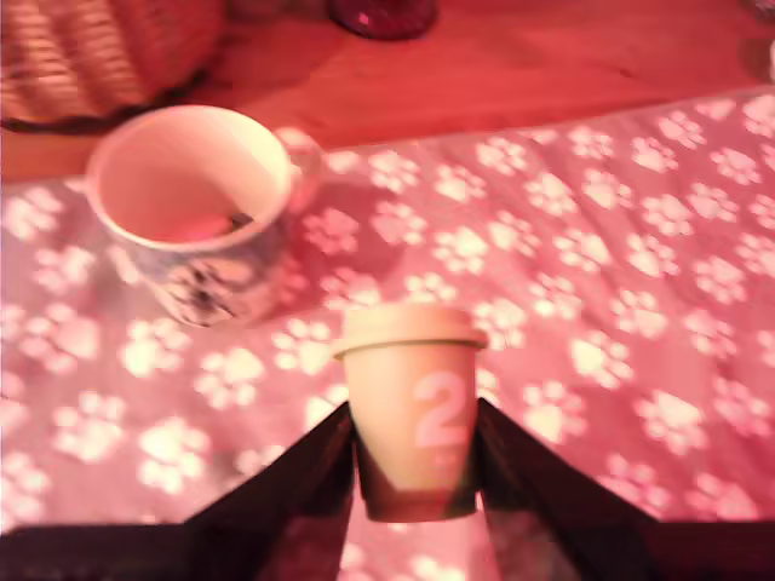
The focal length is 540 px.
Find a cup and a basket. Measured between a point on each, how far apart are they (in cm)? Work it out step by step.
Cup: pixel (407, 356), depth ≈ 10.6 cm
Basket: pixel (79, 57), depth ≈ 29.9 cm
Gap in the image plane ≈ 22.4 cm
Depth gap = 29.9 - 10.6 = 19.3 cm
Distance = √(gap in the image plane² + depth gap²) = √(22.4² + 19.3²) = 29.6 cm
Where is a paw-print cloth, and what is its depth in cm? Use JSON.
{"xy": [607, 245], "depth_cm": 33.9}
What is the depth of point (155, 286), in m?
0.253
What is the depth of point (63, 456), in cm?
24.7
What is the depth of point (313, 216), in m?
0.330
